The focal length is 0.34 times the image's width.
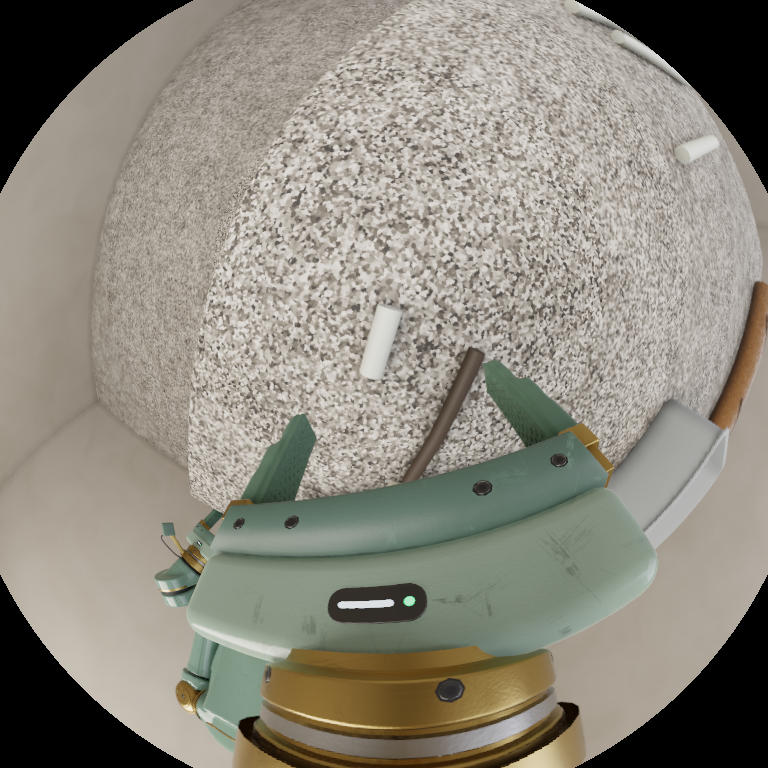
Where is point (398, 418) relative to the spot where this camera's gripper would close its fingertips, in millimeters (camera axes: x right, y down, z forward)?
(10, 29, 148)

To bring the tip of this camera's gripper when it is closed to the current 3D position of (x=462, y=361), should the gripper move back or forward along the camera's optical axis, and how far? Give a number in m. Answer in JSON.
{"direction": "forward", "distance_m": 0.112}

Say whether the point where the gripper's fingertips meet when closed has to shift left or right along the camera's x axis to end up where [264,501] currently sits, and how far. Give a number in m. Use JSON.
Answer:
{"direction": "left", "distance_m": 0.056}

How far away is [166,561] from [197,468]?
1366 millimetres

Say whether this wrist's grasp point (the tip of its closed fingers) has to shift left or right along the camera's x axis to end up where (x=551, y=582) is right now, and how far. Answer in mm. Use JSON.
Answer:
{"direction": "right", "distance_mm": 22}

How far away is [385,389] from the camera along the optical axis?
28.4cm

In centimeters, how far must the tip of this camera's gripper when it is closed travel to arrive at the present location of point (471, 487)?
9.9

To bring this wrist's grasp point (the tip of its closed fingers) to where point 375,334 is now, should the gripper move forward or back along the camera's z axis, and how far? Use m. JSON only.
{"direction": "forward", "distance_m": 0.084}

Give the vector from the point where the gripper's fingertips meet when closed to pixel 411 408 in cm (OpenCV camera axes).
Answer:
(2.5, 1.7, 14.2)

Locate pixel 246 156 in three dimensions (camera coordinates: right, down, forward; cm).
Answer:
(-59.4, -98.2, 69.1)

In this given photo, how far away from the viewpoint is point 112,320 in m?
0.97

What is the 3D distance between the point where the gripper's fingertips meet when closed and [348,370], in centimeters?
13.3

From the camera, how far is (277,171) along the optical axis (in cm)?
18.3

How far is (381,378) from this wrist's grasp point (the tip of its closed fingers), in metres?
0.13

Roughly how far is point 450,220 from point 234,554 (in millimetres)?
278

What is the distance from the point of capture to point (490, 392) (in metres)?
0.14

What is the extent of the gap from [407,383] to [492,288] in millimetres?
137

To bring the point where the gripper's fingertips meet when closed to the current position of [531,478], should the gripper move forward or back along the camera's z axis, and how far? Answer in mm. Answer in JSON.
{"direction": "back", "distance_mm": 102}

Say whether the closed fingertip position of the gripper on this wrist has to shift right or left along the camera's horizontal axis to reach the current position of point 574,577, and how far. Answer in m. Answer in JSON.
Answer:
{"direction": "right", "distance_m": 0.026}

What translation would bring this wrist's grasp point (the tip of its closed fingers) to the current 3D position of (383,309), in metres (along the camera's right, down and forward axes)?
(-0.007, -0.078, 0.073)
